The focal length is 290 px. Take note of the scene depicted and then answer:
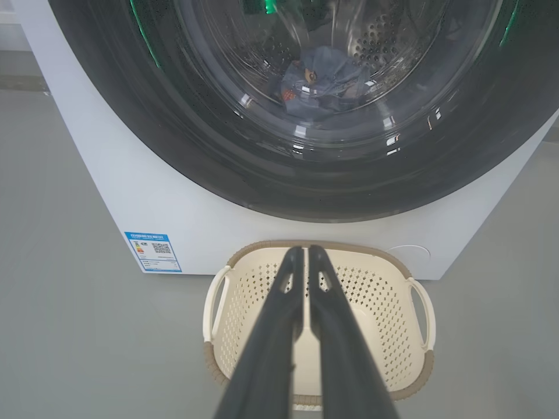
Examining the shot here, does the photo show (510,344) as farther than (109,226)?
No

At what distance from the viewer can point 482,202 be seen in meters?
0.396

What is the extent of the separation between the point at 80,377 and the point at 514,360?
2.251 ft

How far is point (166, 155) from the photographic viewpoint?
0.324 metres

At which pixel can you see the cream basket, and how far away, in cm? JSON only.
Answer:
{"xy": [239, 308], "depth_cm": 47.6}

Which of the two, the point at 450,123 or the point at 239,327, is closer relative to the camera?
the point at 450,123

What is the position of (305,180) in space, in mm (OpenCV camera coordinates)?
(32, -34, 342)

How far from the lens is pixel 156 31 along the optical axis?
0.870 feet

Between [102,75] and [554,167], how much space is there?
1.300 metres

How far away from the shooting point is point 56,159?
77.3cm

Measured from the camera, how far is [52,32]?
10.84 inches

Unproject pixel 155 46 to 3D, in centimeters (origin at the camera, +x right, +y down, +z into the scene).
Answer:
(-11.4, -15.0, 26.9)

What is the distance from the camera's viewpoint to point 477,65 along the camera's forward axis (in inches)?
10.00

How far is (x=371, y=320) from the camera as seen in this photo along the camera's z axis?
1.630 feet

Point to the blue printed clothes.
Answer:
[319,81]

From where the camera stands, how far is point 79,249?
60.0 cm

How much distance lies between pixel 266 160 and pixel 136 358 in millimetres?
370

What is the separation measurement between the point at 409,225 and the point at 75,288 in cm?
58.3

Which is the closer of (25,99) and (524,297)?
(524,297)
